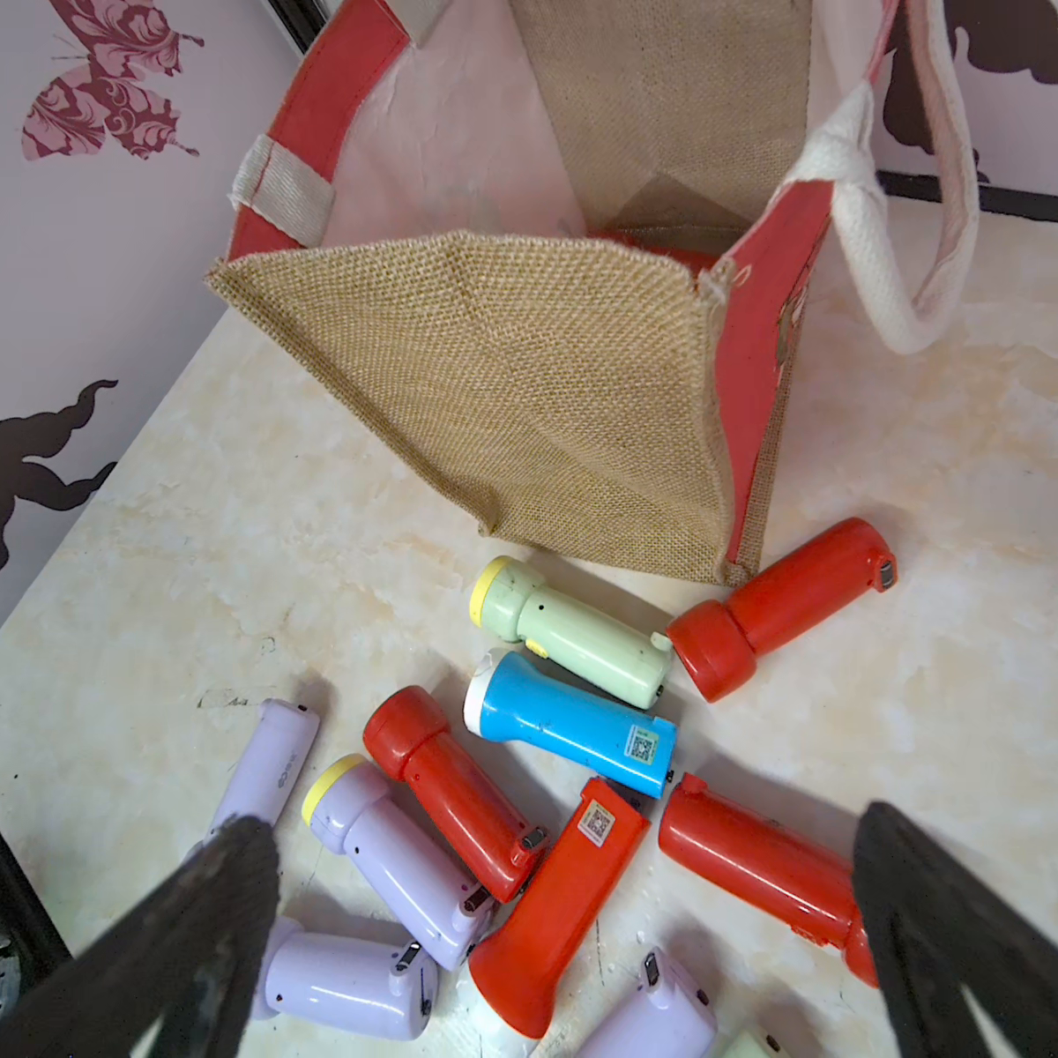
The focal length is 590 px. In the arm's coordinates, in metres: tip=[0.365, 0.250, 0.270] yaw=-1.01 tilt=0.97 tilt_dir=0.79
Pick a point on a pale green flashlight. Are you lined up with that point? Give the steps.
Pale green flashlight: pixel (517, 607)
Where the gripper would land, going straight down: (707, 837)
Offset right in the image ≈ -0.099 m
Offset up in the image ≈ 0.112 m
Image right, in the arm's axes = (cos(yaw), sin(yaw)) = (cos(-1.01), sin(-1.01)) = (0.532, -0.847)
Image up, in the arm's axes = (-sin(yaw), cos(yaw)) = (0.847, 0.532)
Move = offset right × image right + offset up × image up = -0.099 × (0.532, -0.847) + 0.112 × (0.847, 0.532) = (0.042, 0.143) m
Target = tip + move = (0.365, 0.250) + (0.042, 0.143) = (0.407, 0.393) m
Distance to move = √(0.042² + 0.143²) = 0.149 m
Lined up (within 0.02 m)? 0.149 ≥ 0.02, so no
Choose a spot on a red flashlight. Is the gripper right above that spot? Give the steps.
Red flashlight: pixel (412, 743)
Where the gripper would land, going straight down: (707, 837)
Offset right in the image ≈ -0.164 m
Offset up in the image ≈ 0.044 m
Image right, in the arm's axes = (cos(yaw), sin(yaw)) = (cos(-1.01), sin(-1.01)) = (0.532, -0.847)
Image up, in the arm's axes = (-sin(yaw), cos(yaw)) = (0.847, 0.532)
Move = offset right × image right + offset up × image up = -0.164 × (0.532, -0.847) + 0.044 × (0.847, 0.532) = (-0.050, 0.162) m
Target = tip + move = (0.365, 0.250) + (-0.050, 0.162) = (0.315, 0.412) m
Distance to move = √((-0.050)² + 0.162²) = 0.170 m
Lined up (within 0.02 m)? 0.170 ≥ 0.02, so no
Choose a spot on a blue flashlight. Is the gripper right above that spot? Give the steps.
Blue flashlight: pixel (524, 707)
Where the gripper would land, going straight down: (707, 837)
Offset right in the image ≈ -0.094 m
Offset up in the image ≈ 0.059 m
Image right, in the arm's axes = (cos(yaw), sin(yaw)) = (cos(-1.01), sin(-1.01)) = (0.532, -0.847)
Image up, in the arm's axes = (-sin(yaw), cos(yaw)) = (0.847, 0.532)
Move = offset right × image right + offset up × image up = -0.094 × (0.532, -0.847) + 0.059 × (0.847, 0.532) = (0.000, 0.111) m
Target = tip + move = (0.365, 0.250) + (0.000, 0.111) = (0.365, 0.361) m
Distance to move = √(0.000² + 0.111²) = 0.111 m
Lined up (within 0.02 m)? 0.111 ≥ 0.02, so no
